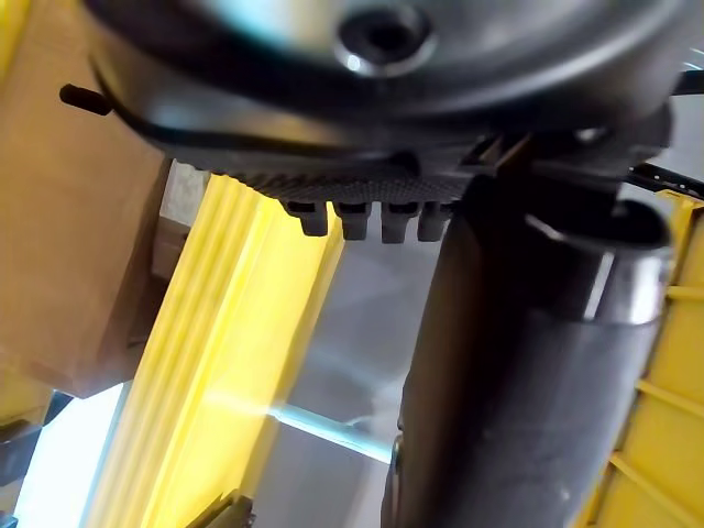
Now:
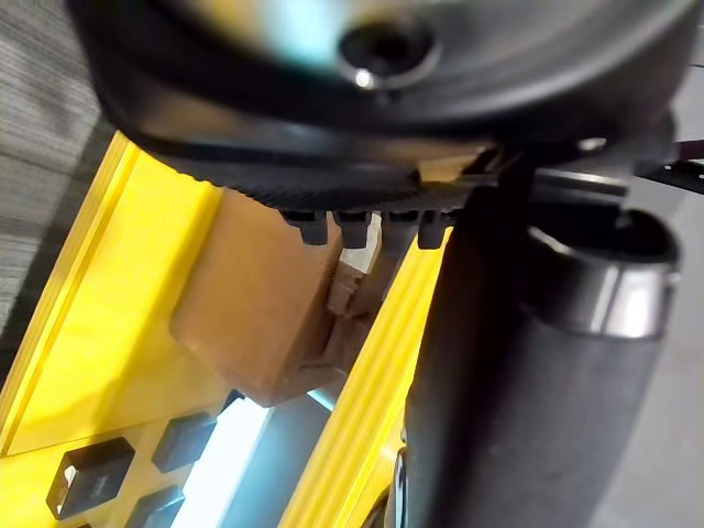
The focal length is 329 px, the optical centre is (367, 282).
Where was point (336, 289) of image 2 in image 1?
[159, 249]
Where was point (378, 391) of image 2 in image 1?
[175, 341]
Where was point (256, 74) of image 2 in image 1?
on the gripper
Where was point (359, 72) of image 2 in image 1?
moved
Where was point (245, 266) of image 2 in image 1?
[28, 230]
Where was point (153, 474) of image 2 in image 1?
out of view
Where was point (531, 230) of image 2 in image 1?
on the gripper
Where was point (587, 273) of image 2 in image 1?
on the gripper
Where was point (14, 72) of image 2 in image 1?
out of view
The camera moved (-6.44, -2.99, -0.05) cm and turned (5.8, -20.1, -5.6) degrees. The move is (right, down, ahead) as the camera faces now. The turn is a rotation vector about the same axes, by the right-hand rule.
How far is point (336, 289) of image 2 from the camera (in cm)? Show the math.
In image 1: (159, 249)
Lens distortion: small
With the camera's turn undone = (159, 249) rotated by (-5.8, 20.1, 5.6) degrees = (299, 273)
Shift in x = 299 − 336 = -37 px
Pixels from centre = 299 − 367 = -68 px
Depth = (focal length × move right − pixels from centre × move ahead) / shift = (329 × (-6.44) − (-68) × (-0.05)) / (-37) = (-2118.76 − 3.4) / (-37) = -2122.16 / (-37) = 57.4 cm
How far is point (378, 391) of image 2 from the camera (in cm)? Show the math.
In image 1: (175, 341)
Lens distortion: small
With the camera's turn undone = (175, 341) rotated by (-5.8, 20.1, 5.6) degrees = (300, 355)
Shift in x = 300 − 378 = -78 px
Pixels from centre = 300 − 367 = -67 px
Depth = (focal length × move right − pixels from centre × move ahead) / shift = (329 × (-6.44) − (-67) × (-0.05)) / (-78) = (-2118.76 − 3.35) / (-78) = -2122.11 / (-78) = 27.2 cm
